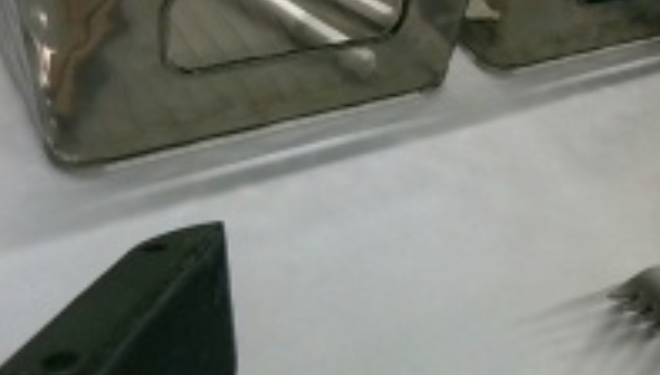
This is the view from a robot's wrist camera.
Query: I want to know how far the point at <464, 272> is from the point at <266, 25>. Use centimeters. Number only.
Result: 13.6
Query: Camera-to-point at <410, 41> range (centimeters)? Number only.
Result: 26.7
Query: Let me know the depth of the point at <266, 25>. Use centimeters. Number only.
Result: 30.4
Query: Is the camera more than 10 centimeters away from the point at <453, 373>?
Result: Yes
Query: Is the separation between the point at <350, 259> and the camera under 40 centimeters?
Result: Yes
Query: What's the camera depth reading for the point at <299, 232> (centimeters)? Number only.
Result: 23.3
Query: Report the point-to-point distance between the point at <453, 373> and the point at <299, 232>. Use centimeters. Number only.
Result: 6.6
